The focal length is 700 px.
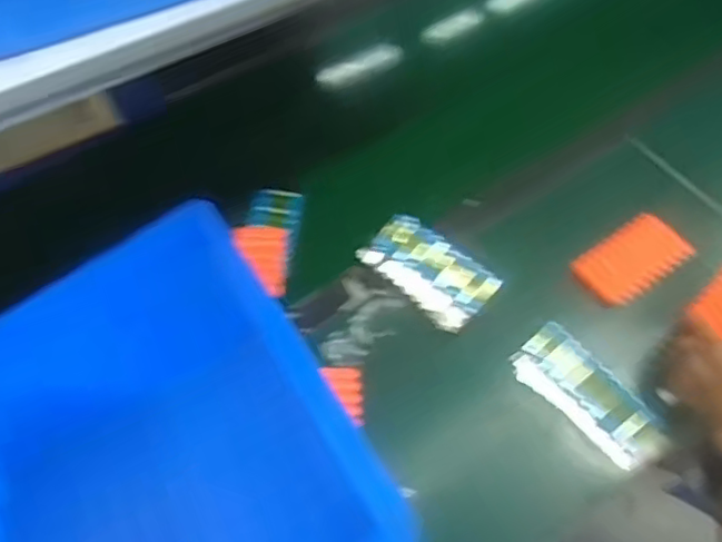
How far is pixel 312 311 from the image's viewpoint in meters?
0.930

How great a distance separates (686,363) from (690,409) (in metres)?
0.055

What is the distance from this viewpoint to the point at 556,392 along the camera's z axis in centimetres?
86.3

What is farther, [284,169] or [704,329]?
[284,169]

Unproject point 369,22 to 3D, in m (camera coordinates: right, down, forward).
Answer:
(0.018, -0.553, 1.562)

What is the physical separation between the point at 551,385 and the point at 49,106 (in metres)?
0.654

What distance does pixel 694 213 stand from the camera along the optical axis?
3.749ft

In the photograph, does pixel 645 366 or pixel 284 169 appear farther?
pixel 284 169

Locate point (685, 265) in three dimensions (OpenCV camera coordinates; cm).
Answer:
(41.3, -0.7, 93.6)

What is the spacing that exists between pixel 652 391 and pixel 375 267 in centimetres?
39.9

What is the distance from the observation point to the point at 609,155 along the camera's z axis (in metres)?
1.249

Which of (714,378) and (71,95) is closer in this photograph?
(71,95)

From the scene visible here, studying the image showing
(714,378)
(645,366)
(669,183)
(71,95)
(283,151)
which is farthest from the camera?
(283,151)

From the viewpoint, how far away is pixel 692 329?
34.92 inches

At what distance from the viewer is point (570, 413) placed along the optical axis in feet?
2.843

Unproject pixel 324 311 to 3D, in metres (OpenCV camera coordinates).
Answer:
(-0.049, 0.052, 0.920)

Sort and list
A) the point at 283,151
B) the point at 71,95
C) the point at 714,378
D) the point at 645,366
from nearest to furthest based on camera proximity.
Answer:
the point at 71,95 < the point at 714,378 < the point at 645,366 < the point at 283,151

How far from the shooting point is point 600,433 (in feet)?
2.805

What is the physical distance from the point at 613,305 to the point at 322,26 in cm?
96.4

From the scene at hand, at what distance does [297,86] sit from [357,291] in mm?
708

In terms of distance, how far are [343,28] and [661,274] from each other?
3.148 feet

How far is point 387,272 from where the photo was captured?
0.963m

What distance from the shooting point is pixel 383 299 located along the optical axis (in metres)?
0.916
